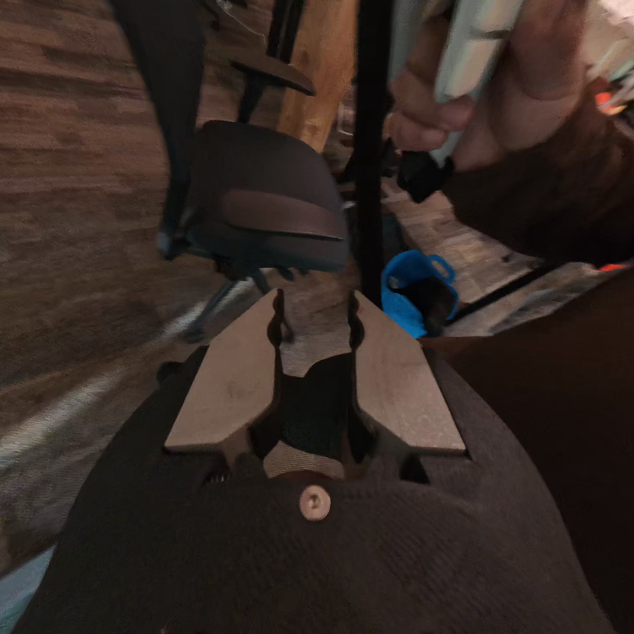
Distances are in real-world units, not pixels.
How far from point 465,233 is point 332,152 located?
1.31m

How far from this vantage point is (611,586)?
0.11 meters

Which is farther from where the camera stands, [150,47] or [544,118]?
[150,47]

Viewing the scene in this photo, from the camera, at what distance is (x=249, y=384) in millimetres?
79

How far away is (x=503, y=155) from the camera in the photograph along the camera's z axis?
0.583 feet

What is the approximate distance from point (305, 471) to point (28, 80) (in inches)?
82.33

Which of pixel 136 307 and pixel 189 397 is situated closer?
pixel 189 397

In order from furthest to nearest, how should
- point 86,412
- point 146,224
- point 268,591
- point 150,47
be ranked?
point 146,224, point 86,412, point 150,47, point 268,591

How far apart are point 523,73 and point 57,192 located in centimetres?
152.2

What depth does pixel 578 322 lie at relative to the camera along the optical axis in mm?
186

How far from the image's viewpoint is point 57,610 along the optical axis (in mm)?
41

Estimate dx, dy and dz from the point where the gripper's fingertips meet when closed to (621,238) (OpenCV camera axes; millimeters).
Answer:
(260, -52, 74)

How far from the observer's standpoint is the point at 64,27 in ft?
4.90

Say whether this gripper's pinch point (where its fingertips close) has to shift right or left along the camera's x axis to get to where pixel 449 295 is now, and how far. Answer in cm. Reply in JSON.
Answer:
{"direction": "right", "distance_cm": 61.4}

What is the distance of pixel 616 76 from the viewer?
1917mm

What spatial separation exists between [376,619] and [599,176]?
29.5 centimetres

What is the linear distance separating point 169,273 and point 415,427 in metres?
1.23

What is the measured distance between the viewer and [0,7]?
1365mm

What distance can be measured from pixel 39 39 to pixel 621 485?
252.4cm

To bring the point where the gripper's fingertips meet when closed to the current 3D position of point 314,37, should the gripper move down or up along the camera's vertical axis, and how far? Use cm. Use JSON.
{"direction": "up", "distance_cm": 97.3}

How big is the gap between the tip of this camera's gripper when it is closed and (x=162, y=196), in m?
1.44

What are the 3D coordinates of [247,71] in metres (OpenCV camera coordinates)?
(-0.184, -0.650, 0.704)

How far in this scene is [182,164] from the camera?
46.1 cm

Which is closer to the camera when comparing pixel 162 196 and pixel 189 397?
pixel 189 397

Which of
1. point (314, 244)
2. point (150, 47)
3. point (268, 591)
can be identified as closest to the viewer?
point (268, 591)

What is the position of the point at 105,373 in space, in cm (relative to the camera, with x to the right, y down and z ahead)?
(-69.4, 18.5, 87.2)

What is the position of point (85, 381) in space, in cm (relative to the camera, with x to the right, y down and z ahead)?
(-73.2, 20.5, 84.2)
